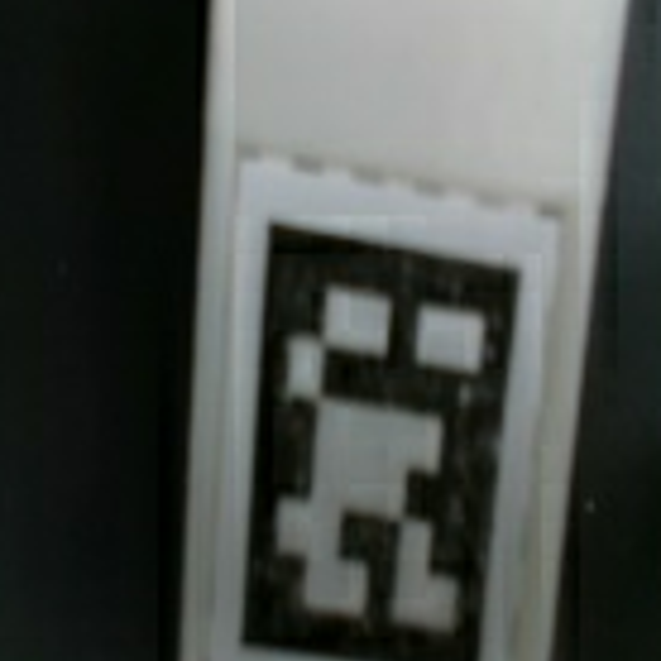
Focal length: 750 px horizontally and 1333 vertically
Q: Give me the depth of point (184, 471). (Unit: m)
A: 0.090
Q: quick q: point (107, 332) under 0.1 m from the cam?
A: yes
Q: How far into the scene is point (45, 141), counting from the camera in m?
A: 0.083
